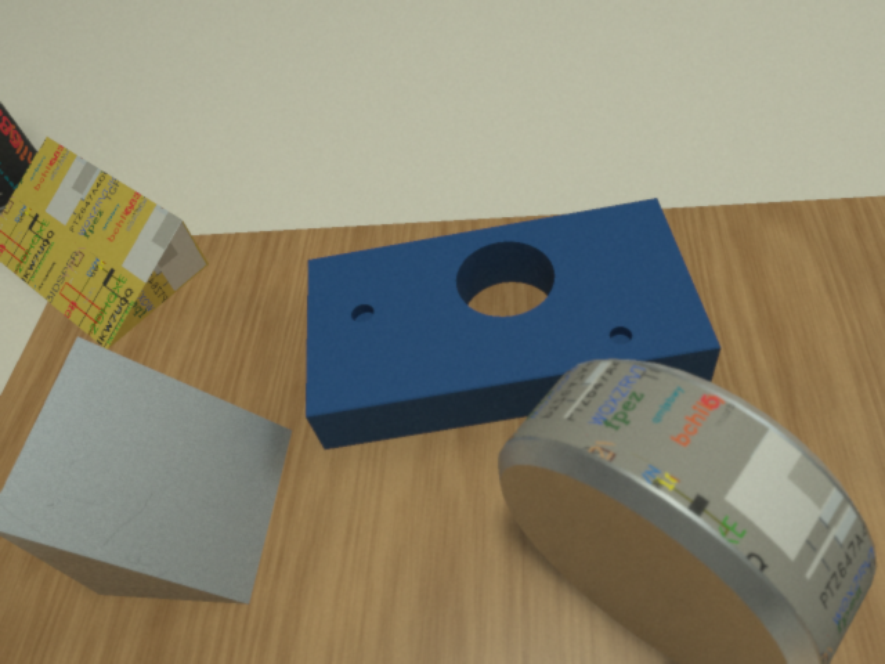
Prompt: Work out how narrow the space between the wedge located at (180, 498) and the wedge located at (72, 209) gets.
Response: approximately 52 millimeters

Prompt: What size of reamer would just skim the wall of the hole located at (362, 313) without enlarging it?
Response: approximately 8 millimeters

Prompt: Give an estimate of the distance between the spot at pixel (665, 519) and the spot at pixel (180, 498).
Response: approximately 152 millimeters

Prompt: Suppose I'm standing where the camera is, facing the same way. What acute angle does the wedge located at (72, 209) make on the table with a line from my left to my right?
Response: approximately 39°

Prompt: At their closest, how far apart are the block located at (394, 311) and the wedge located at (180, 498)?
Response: approximately 12 millimeters

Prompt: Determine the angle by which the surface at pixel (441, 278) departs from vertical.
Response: approximately 90°

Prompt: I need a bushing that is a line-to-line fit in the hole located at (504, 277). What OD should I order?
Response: approximately 36 millimeters

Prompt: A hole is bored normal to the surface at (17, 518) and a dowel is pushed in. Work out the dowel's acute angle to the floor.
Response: approximately 42°

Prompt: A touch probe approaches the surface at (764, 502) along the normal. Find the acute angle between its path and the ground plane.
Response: approximately 66°

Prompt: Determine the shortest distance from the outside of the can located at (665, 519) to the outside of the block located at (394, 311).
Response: approximately 23 millimeters

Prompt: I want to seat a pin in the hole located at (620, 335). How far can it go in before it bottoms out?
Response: approximately 5 millimeters

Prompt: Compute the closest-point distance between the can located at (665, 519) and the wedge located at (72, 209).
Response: approximately 180 millimeters

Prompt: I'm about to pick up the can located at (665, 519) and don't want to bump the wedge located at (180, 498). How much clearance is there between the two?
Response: approximately 87 millimeters

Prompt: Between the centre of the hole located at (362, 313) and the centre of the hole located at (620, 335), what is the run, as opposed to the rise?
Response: approximately 90 millimeters

